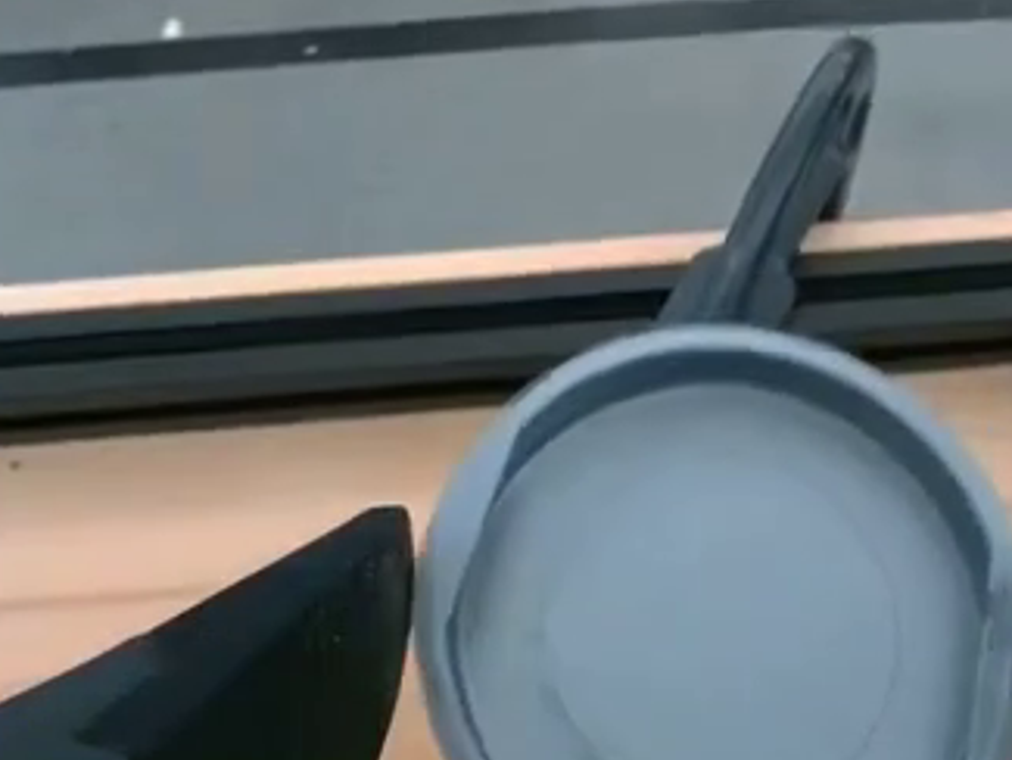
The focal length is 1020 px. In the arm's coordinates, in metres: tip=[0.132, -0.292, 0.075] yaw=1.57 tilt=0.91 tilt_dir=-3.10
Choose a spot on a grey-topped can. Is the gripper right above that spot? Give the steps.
Grey-topped can: pixel (723, 621)
Going straight down, the gripper lands at: (741, 556)
Offset right in the picture: about -0.002 m
Offset up in the picture: about -0.007 m
Picture right, in the arm's axes = (cos(yaw), sin(yaw)) = (cos(1.57), sin(1.57)) = (0.001, 1.000)
Picture up, in the arm's axes = (-sin(yaw), cos(yaw)) = (-1.000, 0.001)
Move = offset right * picture right + offset up * picture up = -0.002 * (0.001, 1.000) + (-0.007) * (-1.000, 0.001) = (0.007, -0.002) m
New position = tip + move = (0.132, -0.292) + (0.007, -0.002) = (0.139, -0.294) m
Distance to move = sqrt(0.007^2 + (-0.002)^2) = 0.007 m
Lined up (within 0.02 m)? 0.007 < 0.02, so yes
